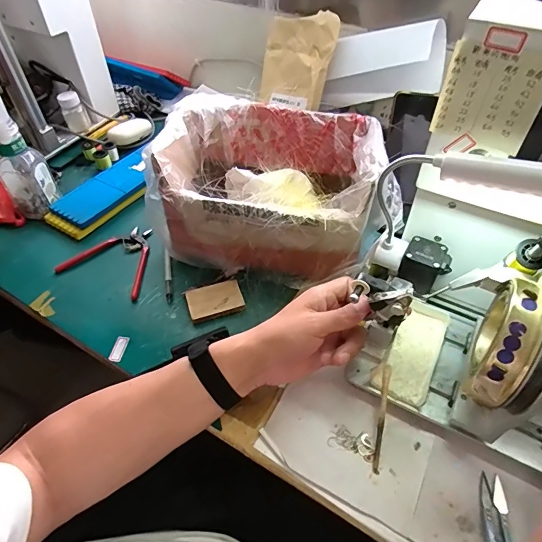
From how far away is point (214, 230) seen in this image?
20.60 inches

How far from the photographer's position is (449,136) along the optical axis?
0.359m

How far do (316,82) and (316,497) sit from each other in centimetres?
62.0

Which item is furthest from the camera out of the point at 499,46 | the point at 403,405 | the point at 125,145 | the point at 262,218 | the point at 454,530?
the point at 125,145

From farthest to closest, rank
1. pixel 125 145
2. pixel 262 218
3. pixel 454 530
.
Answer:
pixel 125 145 → pixel 262 218 → pixel 454 530

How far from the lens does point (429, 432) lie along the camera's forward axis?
0.430 metres

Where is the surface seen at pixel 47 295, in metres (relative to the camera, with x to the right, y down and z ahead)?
(-0.303, 0.033, 0.545)

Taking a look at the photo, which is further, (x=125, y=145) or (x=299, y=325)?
(x=125, y=145)

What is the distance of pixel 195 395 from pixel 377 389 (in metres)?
0.196

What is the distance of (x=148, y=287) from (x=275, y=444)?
0.271 m

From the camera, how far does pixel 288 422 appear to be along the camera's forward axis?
43.8cm

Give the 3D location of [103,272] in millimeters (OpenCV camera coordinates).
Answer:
(-241, 3, 579)

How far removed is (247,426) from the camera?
1.431ft

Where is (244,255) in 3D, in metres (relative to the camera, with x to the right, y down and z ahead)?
(-0.035, -0.021, 0.534)

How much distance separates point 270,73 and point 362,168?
367 millimetres

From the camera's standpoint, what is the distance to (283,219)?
1.607 ft

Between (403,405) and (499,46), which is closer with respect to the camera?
(499,46)

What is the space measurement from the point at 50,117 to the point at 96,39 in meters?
0.177

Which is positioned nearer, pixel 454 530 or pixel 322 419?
pixel 454 530

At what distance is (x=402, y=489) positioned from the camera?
0.396 meters

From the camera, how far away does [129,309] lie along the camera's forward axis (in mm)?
536

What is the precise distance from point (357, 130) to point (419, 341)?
0.963 feet

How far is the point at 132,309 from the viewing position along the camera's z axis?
1.764ft
